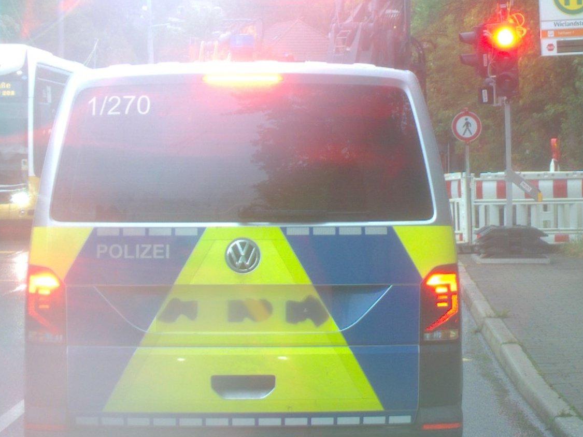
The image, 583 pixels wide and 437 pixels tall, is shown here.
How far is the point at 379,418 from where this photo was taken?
7.03m

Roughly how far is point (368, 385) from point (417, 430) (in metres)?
0.27

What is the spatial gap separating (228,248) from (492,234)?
52.1 ft

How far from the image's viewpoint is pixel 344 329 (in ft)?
23.1

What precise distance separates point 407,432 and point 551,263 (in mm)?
15369

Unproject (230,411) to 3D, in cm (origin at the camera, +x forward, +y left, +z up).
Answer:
(697, 24, -75)

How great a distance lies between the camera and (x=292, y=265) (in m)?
7.01

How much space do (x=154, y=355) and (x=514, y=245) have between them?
51.4ft

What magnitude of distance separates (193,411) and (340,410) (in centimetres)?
58

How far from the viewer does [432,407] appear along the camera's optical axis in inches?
275

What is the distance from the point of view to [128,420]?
701 cm

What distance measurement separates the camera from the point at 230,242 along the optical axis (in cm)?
697

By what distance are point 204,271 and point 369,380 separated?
2.55 ft

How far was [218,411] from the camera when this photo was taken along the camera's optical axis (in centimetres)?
698

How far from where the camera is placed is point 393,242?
7.03 metres

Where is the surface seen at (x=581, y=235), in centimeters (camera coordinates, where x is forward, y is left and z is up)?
(2397, -390, -23)

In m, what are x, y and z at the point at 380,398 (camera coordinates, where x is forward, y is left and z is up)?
(7.02, -0.35, -0.71)

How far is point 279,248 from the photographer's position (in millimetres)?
6981
